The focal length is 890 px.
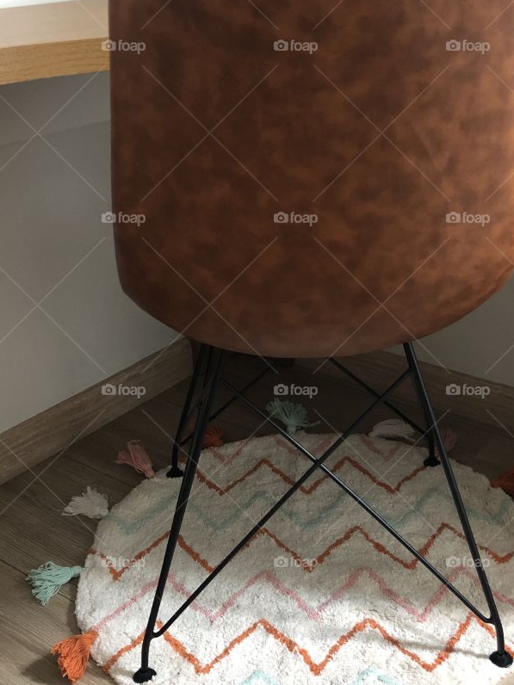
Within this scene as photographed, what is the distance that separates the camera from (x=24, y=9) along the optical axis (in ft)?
4.89

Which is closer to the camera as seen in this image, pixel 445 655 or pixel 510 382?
pixel 445 655

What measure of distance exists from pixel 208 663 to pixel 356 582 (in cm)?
27

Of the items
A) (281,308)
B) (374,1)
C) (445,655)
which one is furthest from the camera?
(445,655)

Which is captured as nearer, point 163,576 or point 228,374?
point 163,576

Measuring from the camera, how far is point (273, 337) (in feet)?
3.42

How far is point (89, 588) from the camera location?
1.37m

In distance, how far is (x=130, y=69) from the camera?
979 millimetres

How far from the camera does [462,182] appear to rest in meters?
0.97

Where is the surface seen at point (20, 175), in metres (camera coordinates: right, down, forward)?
(-0.41, -0.29, 1.58)

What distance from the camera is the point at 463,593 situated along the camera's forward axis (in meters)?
1.32

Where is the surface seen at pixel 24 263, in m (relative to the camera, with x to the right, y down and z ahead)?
(-0.42, -0.14, 1.63)

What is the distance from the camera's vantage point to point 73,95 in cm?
162

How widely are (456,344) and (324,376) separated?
1.05 feet

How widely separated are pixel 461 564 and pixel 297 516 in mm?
286

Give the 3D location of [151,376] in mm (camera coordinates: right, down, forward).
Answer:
(-228, 74, 1953)

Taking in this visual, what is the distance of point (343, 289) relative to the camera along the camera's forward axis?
992 mm

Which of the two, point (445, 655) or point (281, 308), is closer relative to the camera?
point (281, 308)

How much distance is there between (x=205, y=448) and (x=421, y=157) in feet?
3.09

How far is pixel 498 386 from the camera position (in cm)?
179

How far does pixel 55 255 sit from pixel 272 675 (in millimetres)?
880

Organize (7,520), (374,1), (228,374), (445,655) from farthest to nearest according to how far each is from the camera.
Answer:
(228,374)
(7,520)
(445,655)
(374,1)

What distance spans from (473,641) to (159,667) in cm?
44
